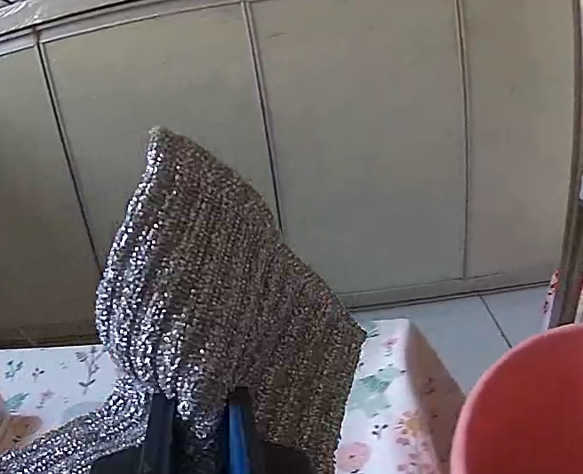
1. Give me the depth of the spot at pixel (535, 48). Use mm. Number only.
970
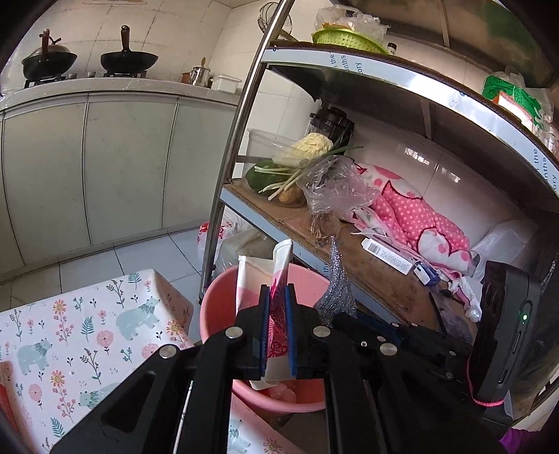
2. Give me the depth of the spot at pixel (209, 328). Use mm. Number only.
203
